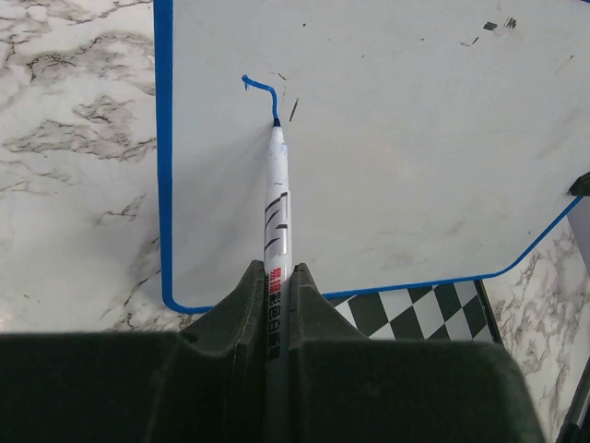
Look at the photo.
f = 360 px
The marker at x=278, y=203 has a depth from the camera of 5.3 inches.
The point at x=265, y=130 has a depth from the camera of 6.4 inches.
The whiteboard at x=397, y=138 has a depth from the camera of 7.4 inches.
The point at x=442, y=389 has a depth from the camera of 1.2 inches.
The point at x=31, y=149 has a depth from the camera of 7.9 inches.
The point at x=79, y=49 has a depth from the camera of 8.8 inches.
